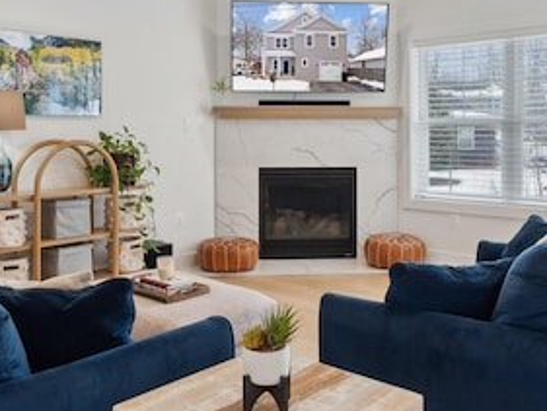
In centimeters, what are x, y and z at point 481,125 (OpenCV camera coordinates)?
(180, -69, 520)

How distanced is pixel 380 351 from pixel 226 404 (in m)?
0.77

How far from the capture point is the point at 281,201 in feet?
18.7

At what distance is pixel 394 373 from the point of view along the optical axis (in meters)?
2.09

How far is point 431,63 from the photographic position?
543 centimetres

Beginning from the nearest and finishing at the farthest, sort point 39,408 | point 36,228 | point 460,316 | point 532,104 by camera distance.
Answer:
point 39,408 < point 460,316 < point 36,228 < point 532,104

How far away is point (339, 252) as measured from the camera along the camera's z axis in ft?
18.7

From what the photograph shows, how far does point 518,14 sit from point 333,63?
5.19ft

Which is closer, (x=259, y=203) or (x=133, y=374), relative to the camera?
(x=133, y=374)

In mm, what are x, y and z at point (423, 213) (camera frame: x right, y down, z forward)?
(1351, 59, 5508)

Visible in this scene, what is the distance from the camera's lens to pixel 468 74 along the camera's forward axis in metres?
5.22

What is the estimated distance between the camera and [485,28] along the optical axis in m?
4.93

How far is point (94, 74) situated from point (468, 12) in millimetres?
3110

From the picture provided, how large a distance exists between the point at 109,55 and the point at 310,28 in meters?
1.74

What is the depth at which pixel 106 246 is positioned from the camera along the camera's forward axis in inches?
182

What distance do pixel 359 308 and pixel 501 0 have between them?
371 centimetres

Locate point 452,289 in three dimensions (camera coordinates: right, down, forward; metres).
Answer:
(0.58, 0.26, 2.00)

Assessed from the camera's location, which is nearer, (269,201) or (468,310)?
(468,310)

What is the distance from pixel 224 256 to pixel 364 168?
1.50 metres

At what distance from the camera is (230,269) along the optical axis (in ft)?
17.5

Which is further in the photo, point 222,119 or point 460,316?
point 222,119

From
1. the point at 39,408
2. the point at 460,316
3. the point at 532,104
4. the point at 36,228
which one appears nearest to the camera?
the point at 39,408

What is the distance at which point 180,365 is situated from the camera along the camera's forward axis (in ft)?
5.89
